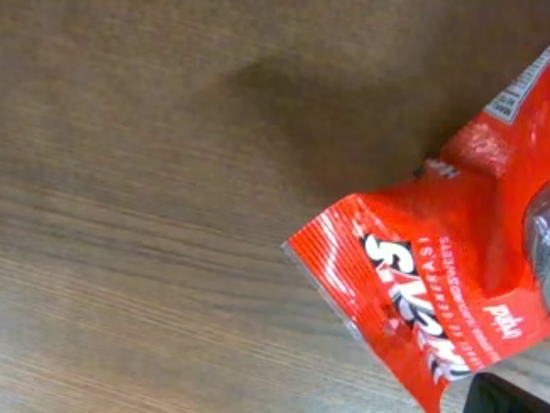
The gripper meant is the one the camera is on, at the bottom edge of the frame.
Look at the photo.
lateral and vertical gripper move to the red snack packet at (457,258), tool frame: 8.7 centimetres to the right / 2.0 centimetres down
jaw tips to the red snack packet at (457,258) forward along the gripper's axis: 8.6 centimetres
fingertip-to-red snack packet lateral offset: 8.7 centimetres to the right
